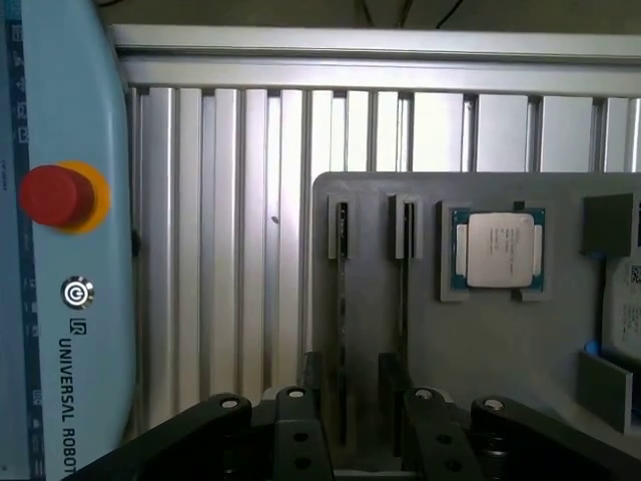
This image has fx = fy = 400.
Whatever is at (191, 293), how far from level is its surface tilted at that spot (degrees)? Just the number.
0

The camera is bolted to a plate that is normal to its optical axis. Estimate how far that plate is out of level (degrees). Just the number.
2

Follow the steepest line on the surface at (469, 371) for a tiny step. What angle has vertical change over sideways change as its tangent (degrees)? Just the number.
1

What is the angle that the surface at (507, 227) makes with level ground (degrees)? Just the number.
1

